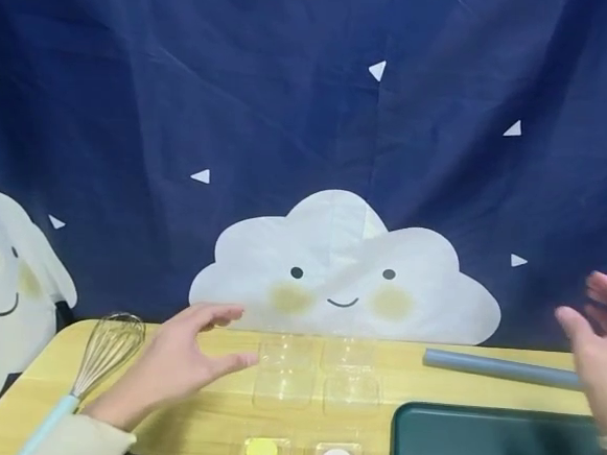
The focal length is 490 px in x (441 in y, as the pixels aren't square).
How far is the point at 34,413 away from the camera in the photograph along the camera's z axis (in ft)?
2.06

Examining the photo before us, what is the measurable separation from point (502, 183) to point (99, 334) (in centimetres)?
58.6

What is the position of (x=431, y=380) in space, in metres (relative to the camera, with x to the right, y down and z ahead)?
(0.178, 0.238, 0.651)

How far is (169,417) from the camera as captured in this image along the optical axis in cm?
60.9

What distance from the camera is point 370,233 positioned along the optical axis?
650 millimetres

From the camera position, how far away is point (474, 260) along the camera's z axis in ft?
2.15

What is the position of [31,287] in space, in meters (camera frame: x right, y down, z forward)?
(-0.378, 0.097, 0.754)

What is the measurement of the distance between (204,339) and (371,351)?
0.817ft

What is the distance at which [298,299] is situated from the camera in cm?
71.7

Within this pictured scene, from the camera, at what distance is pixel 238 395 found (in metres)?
0.65

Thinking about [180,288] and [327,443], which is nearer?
[327,443]

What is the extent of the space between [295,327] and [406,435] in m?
0.25

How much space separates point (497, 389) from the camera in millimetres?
629

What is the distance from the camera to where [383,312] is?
708mm

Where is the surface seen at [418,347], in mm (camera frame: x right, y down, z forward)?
(172, 199, 704)

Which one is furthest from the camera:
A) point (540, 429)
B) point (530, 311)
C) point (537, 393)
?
point (530, 311)

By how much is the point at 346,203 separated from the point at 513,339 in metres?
0.35

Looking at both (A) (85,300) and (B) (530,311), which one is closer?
(B) (530,311)

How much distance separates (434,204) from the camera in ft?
2.06

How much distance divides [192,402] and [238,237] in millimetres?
249

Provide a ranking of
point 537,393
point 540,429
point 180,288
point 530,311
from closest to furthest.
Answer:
point 540,429
point 537,393
point 530,311
point 180,288

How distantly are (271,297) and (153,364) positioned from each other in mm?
276
